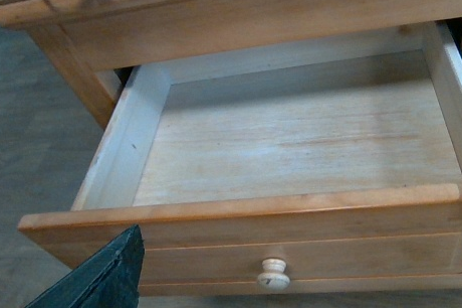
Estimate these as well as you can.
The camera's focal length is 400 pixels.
fingertips to the knob under 4 inches?
(A) Yes
(B) No
(B)

